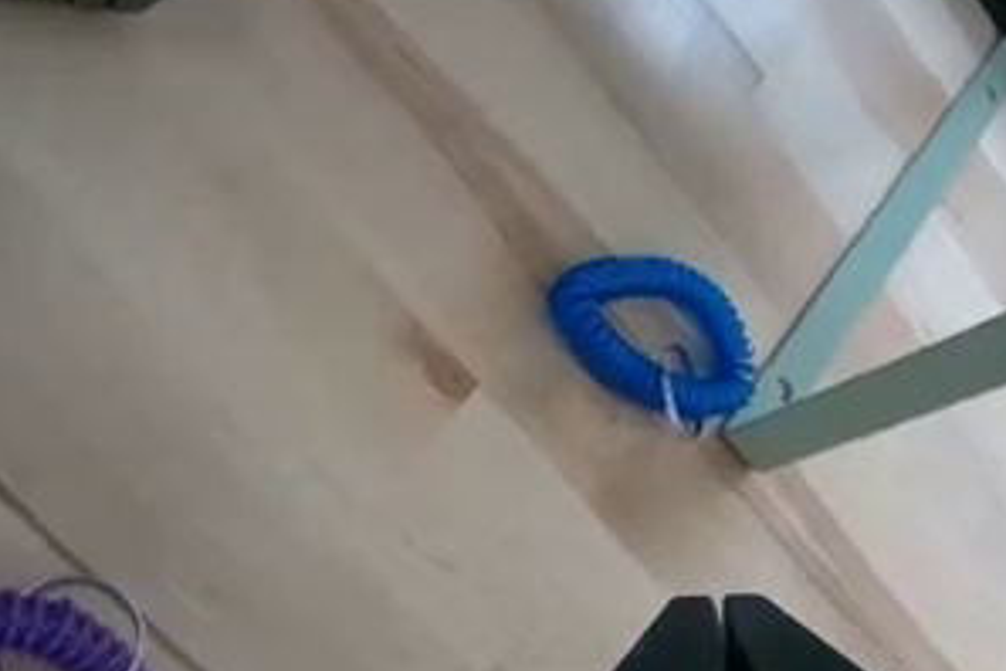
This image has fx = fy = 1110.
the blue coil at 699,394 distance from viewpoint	27.9 centimetres.
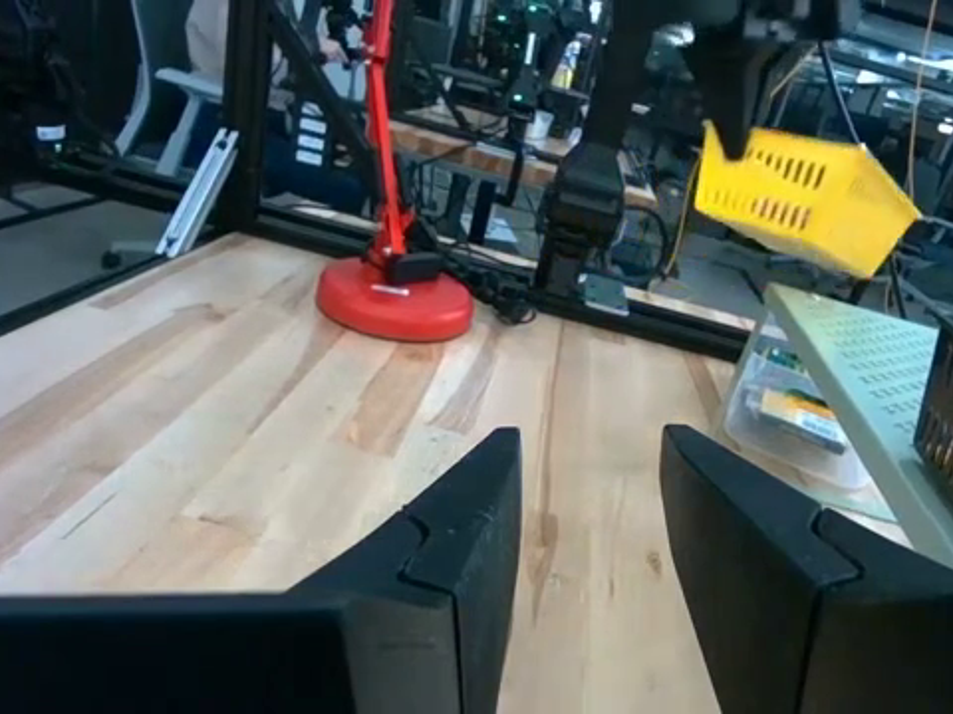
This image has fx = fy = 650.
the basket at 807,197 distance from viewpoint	40.1 centimetres.
